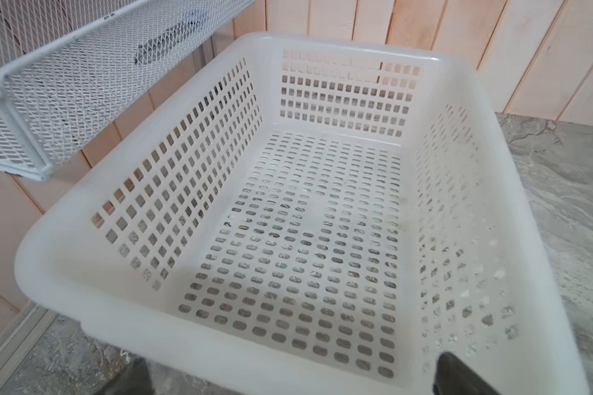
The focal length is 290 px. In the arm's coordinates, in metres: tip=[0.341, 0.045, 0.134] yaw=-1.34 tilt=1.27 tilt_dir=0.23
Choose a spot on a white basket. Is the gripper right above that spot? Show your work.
White basket: at (335, 50)
Spot straight below the gripper: (289, 390)
Error right in the image ≈ 0.055 m
Error up in the image ≈ 0.333 m
Image right, in the arm's axes = (cos(yaw), sin(yaw)) = (cos(-1.34), sin(-1.34)) = (0.229, -0.973)
Image up, in the arm's axes = (-sin(yaw), cos(yaw)) = (0.973, 0.229)
Move = error right * image right + error up * image up = 0.055 * (0.229, -0.973) + 0.333 * (0.973, 0.229) = (0.337, 0.023) m
Goal = tip + move = (0.341, 0.045) + (0.337, 0.023) = (0.678, 0.068) m
Length of the move = sqrt(0.337^2 + 0.023^2) = 0.338 m
Lined up (within 0.02 m)? 0.338 >= 0.02, so no
